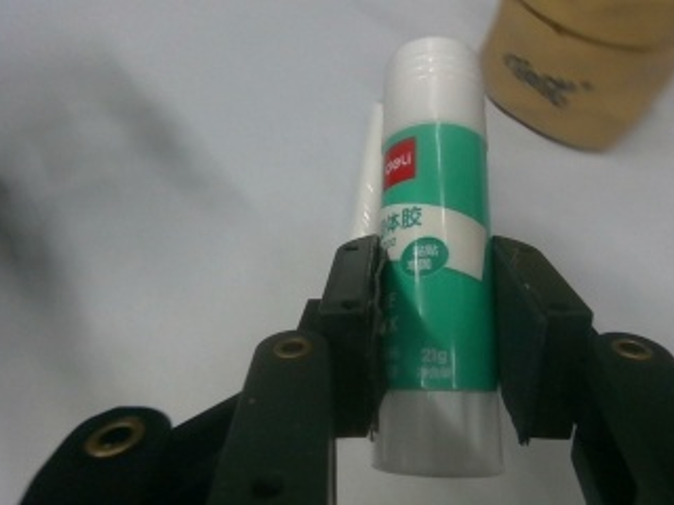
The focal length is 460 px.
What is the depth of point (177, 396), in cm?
17.2
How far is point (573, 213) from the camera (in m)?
0.19
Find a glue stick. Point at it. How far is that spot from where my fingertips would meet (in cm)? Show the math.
Where the fingertips would meet: at (425, 278), depth ≈ 11.2 cm
Glue stick: at (437, 436), depth ≈ 7.0 cm
Forward = object depth - fingertip depth = 7.0 - 11.2 = -4.2 cm
Right of the fingertips ≈ -0.1 cm
Down from the fingertips ≈ 2.2 cm
Straight-line distance = √(forward² + right² + down²) = √((-4.2)² + (-0.1)² + 2.2²) = 4.7 cm
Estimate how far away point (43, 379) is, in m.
0.18
